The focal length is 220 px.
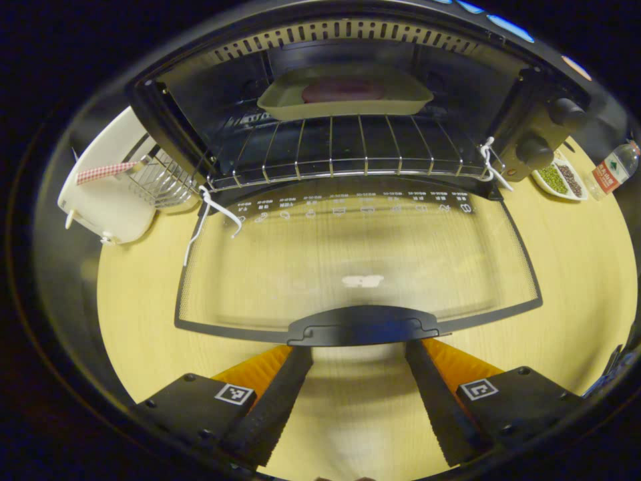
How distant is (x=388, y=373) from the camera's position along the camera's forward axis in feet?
0.424

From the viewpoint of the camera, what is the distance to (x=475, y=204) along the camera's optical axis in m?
0.167

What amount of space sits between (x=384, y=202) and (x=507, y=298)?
15.5cm

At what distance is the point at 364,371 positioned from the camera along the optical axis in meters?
0.134

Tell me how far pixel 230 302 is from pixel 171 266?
10.4 centimetres

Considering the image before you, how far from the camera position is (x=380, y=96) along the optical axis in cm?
15.7

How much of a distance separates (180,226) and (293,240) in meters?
0.157

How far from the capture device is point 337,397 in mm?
128

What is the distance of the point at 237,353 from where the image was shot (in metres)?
0.155

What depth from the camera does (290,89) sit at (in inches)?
7.04

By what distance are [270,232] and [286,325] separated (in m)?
0.092

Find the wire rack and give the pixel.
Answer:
(352, 157)

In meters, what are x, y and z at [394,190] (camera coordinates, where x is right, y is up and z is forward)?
(0.068, 0.055, 0.187)

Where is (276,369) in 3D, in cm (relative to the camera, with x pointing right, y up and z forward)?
(-2.9, -8.2, 10.0)

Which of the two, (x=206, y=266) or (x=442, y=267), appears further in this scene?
(x=206, y=266)

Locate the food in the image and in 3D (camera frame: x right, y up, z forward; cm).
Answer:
(342,91), at (1.5, 17.1, 16.6)

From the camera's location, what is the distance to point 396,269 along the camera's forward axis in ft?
0.521

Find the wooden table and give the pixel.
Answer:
(579, 267)

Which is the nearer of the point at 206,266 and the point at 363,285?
the point at 363,285
